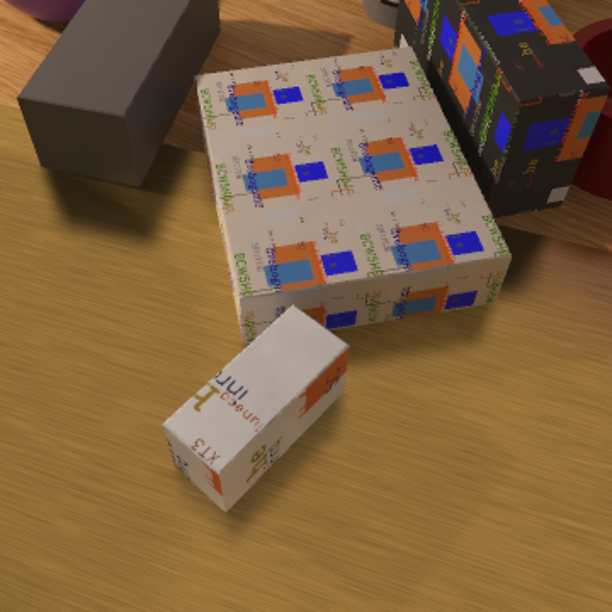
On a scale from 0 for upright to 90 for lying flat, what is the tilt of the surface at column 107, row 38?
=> About 90°
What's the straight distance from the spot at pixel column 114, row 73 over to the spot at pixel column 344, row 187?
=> About 0.134 meters
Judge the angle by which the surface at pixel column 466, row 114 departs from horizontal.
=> About 90°
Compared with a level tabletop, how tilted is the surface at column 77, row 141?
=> About 90°
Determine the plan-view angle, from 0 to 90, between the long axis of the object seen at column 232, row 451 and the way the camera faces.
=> About 39°
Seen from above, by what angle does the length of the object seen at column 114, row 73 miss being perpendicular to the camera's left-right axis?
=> About 13°
